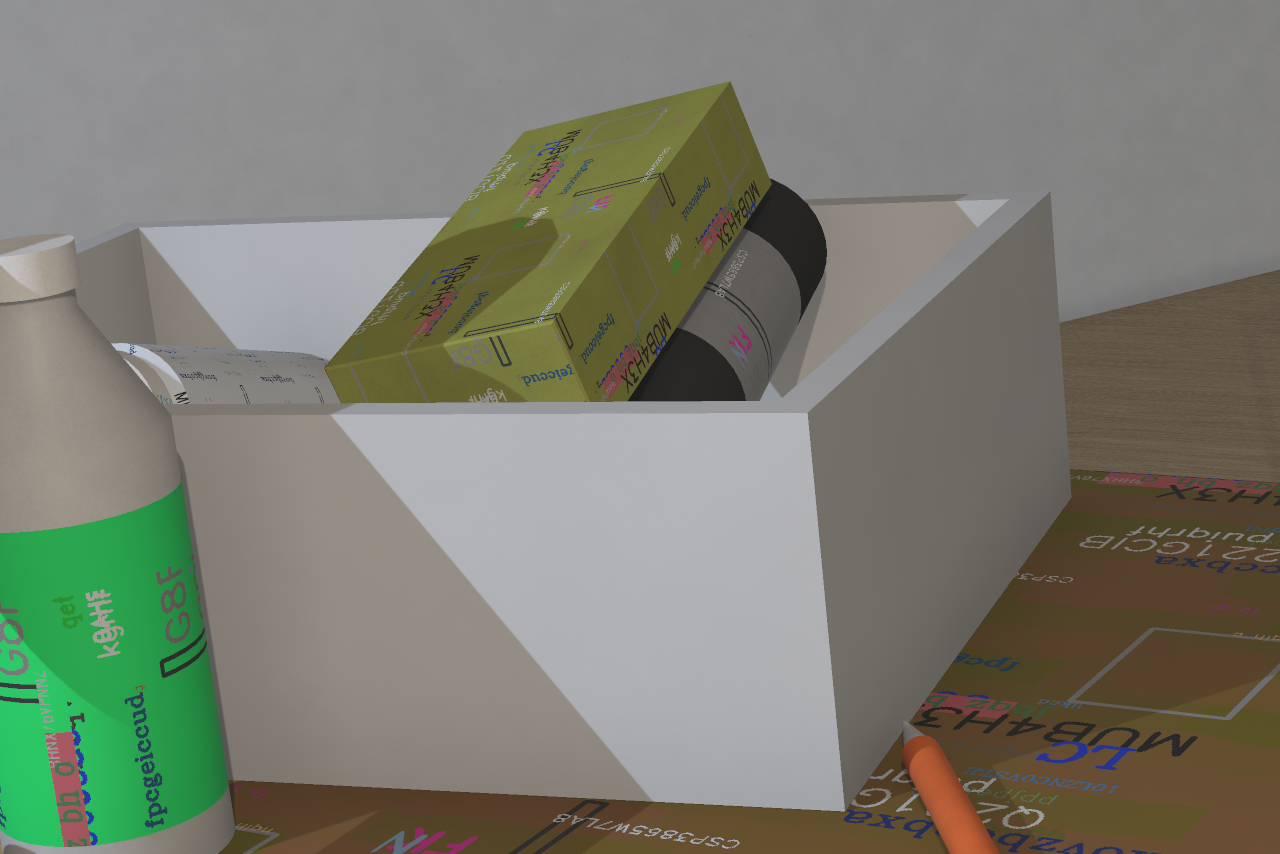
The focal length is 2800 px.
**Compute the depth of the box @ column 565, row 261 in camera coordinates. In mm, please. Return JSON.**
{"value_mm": 904}

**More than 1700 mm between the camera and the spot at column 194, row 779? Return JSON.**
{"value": false}

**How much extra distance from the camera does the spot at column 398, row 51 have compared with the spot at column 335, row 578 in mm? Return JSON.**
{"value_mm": 2675}

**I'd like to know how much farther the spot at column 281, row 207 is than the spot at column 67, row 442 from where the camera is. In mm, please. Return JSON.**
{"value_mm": 2710}

